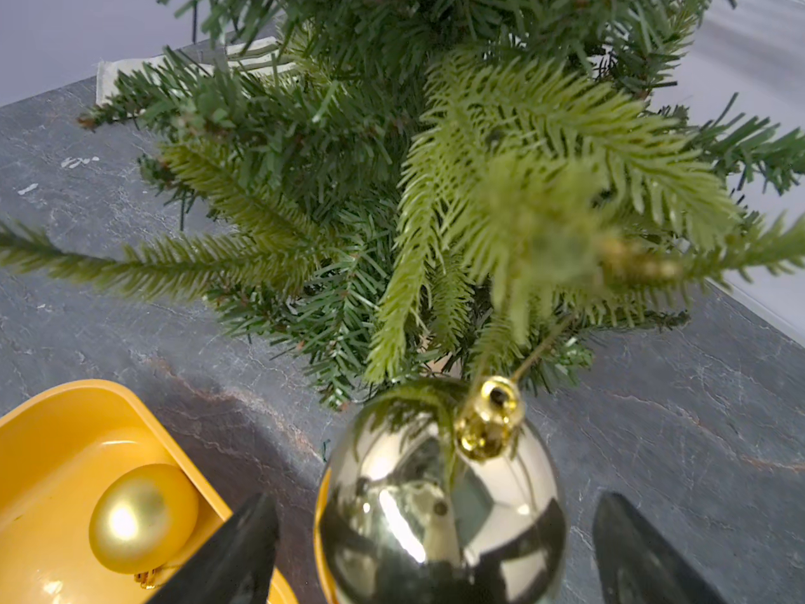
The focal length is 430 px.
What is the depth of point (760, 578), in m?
0.31
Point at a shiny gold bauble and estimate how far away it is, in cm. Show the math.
Location: (143, 521)
Edges: (110, 486), (176, 552)
Apparent span = √((176 − 110)² + (552 − 486)²) = 93 px
Actual span ≈ 5.6 cm
Distance from the camera = focal length × actual span ÷ apparent span = 430 × 5.6 ÷ 93 = 25.9 cm
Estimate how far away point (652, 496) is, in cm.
33.6
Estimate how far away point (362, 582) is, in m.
0.08
